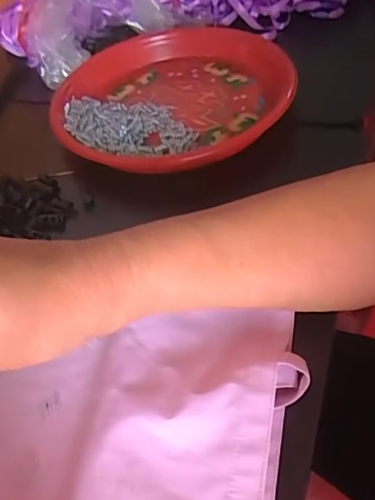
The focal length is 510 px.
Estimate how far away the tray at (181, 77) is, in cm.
51.7
